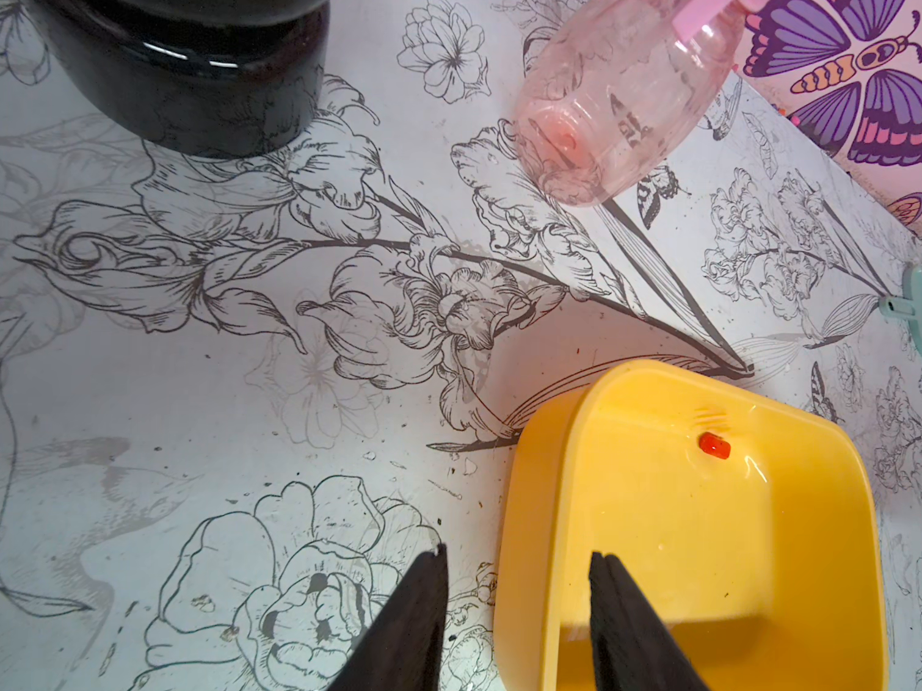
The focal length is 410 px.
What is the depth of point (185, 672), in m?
0.140
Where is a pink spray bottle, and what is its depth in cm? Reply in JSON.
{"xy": [627, 77], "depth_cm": 18.6}
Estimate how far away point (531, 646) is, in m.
0.150
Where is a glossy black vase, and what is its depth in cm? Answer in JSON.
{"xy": [212, 89], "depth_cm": 13.9}
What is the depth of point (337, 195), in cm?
19.1
